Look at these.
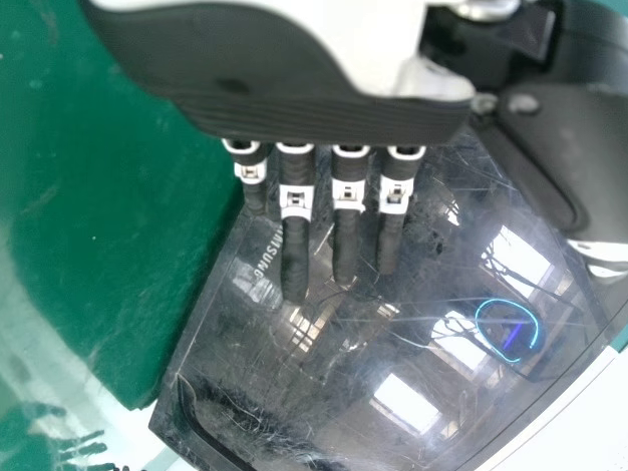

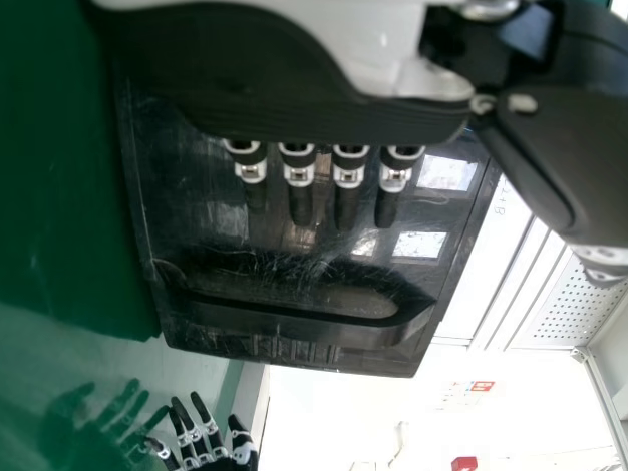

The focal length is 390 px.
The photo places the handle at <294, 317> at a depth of 10.4 inches.
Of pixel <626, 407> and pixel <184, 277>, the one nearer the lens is pixel <184, 277>.
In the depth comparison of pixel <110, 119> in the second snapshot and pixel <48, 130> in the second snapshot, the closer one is pixel <48, 130> in the second snapshot.
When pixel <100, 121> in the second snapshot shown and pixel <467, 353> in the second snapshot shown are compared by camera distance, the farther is pixel <467, 353> in the second snapshot shown.
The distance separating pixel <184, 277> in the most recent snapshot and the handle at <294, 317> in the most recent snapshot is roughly 3.7 inches.
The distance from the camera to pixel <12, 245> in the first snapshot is 4.8 inches.
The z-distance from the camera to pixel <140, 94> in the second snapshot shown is 8.4 inches.
